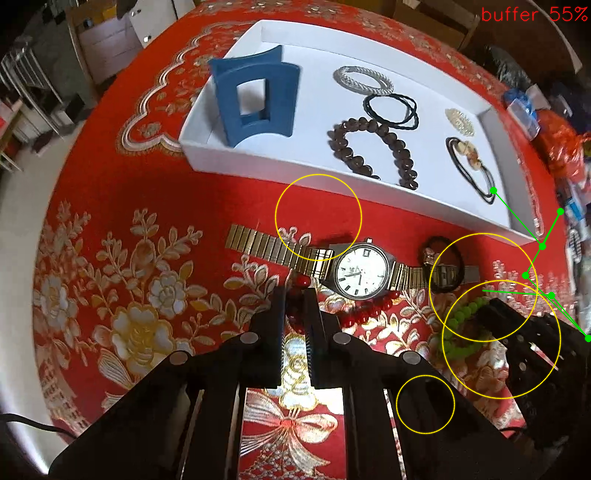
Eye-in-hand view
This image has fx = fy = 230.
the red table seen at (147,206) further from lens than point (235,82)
yes
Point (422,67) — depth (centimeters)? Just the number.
17.7
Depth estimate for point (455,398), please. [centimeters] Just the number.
4.1
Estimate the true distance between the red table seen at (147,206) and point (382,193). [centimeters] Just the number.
14.7
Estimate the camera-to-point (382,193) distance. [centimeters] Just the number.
12.8
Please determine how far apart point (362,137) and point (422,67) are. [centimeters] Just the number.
16.8
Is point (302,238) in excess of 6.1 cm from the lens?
yes
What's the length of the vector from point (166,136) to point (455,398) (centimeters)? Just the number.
21.1
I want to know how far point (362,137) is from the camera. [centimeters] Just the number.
15.1
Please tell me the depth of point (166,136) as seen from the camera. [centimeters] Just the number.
13.8
